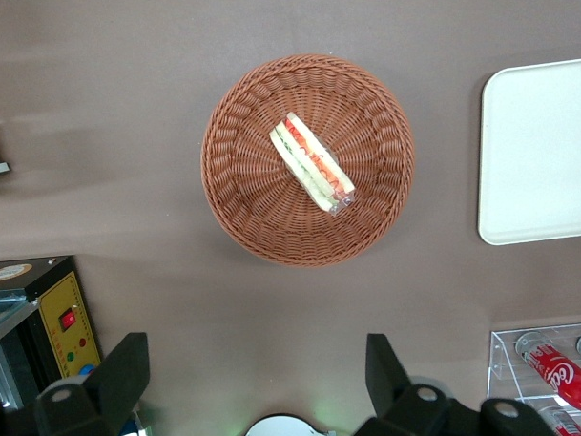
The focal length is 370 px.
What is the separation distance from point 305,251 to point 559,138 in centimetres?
41.3

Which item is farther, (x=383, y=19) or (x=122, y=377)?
(x=383, y=19)

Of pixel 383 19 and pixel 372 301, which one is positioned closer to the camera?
pixel 383 19

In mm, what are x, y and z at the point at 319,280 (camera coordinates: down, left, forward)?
(105, -48, 619)

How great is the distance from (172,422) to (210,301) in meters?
0.277

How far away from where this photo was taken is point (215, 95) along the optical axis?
0.531 m

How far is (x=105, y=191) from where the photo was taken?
0.573m

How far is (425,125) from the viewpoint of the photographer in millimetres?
545

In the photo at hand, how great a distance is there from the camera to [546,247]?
1.975 ft

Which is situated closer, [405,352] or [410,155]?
[410,155]

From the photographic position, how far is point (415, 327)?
645mm

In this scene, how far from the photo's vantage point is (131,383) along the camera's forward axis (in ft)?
0.432

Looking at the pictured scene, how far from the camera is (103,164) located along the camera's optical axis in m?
0.560

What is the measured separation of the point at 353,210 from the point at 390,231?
7.5 cm

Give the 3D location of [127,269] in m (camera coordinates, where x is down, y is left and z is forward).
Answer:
(0.086, 0.272, 0.612)

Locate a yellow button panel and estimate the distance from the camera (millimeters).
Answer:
(64,321), 566 millimeters

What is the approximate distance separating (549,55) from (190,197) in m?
0.555

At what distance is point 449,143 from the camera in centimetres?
55.2
